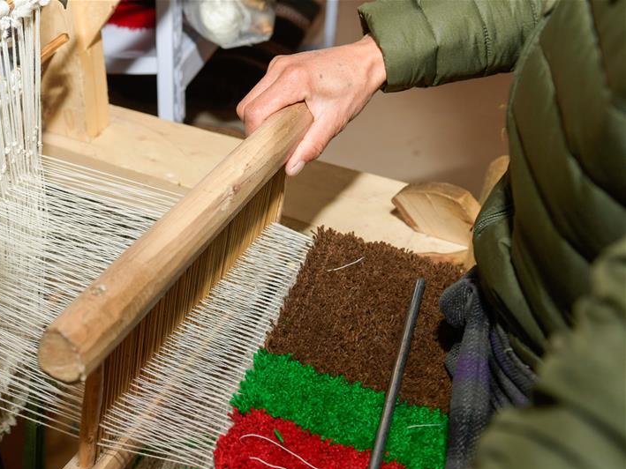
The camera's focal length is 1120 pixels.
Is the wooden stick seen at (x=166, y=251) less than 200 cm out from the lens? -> Yep
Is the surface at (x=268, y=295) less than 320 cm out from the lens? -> Yep
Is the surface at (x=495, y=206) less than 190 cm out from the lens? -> Yep
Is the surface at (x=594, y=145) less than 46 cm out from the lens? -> Nope
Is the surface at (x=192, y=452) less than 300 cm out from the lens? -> Yep
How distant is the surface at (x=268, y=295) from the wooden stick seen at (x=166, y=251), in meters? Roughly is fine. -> They're about 0.32 m apart.
